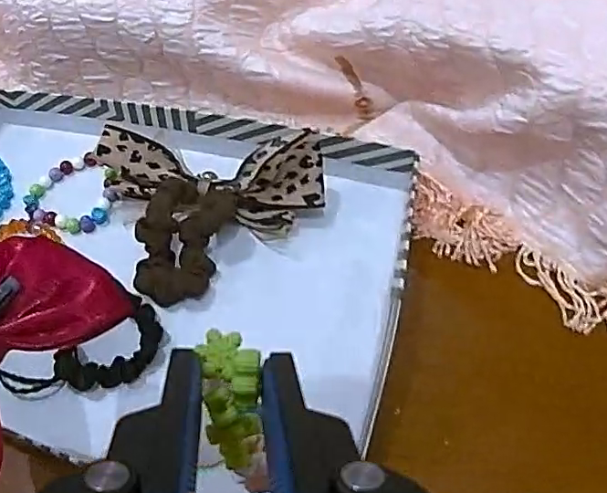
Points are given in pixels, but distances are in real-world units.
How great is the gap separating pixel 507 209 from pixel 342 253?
118 millimetres

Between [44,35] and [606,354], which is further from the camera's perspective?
[44,35]

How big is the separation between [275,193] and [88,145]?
15.3 cm

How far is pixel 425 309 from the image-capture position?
1.048ft

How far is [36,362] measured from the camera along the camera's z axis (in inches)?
11.17

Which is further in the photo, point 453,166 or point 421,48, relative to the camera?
point 453,166

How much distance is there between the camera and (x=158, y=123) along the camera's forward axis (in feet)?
1.203

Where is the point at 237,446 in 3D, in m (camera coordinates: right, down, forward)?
(-0.015, 0.049, 0.131)

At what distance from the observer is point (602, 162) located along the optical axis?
0.948 feet

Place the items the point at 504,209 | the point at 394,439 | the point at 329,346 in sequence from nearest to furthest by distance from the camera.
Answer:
the point at 394,439
the point at 329,346
the point at 504,209

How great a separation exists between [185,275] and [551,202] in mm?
229

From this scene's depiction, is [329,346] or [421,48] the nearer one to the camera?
[329,346]

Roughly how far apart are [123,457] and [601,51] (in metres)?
0.308

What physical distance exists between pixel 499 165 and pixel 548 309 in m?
0.096

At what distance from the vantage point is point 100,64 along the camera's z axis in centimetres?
38.0

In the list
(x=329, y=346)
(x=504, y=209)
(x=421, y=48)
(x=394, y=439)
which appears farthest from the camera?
(x=504, y=209)

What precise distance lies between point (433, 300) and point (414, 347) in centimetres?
3.3

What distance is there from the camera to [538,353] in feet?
0.987

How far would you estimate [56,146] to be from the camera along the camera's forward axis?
15.14 inches

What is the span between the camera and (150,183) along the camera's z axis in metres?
0.333

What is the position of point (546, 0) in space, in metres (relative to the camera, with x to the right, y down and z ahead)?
(0.157, -0.150, 0.304)

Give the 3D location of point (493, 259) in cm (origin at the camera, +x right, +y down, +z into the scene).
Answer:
(12.0, 0.9, 33.9)

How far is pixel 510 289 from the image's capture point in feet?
1.073
